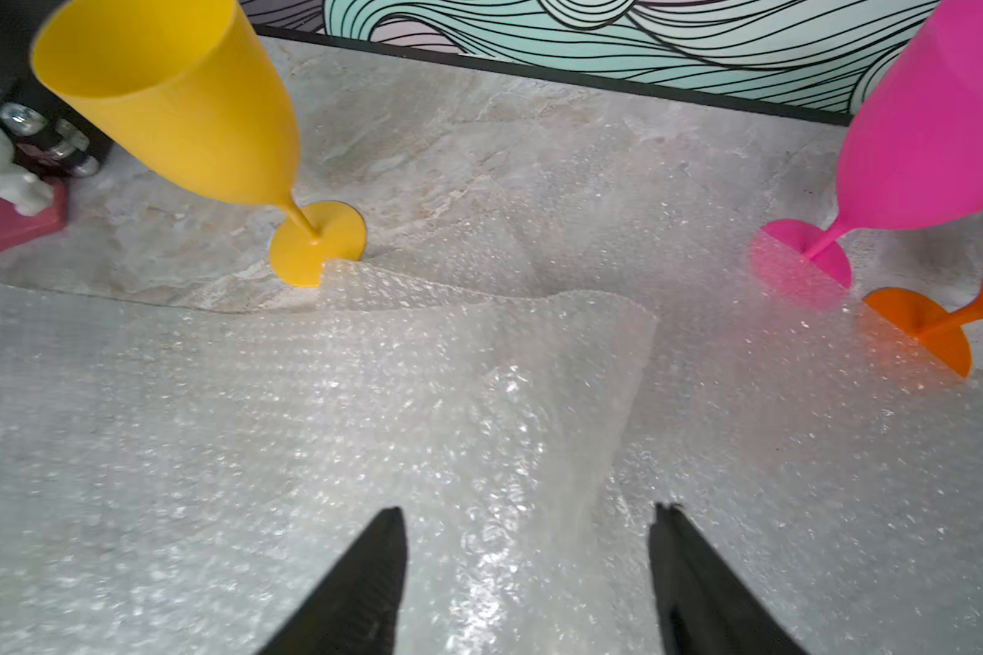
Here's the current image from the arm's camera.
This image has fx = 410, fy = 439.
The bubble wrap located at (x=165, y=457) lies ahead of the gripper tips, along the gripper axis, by 12.4 cm.
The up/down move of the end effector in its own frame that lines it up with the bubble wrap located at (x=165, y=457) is 11.0 cm down.
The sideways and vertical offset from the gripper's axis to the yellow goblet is 18.5 cm to the left and 9.9 cm up.
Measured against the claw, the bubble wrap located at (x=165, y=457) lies left.
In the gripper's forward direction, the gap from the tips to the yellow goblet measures 16.8 cm.
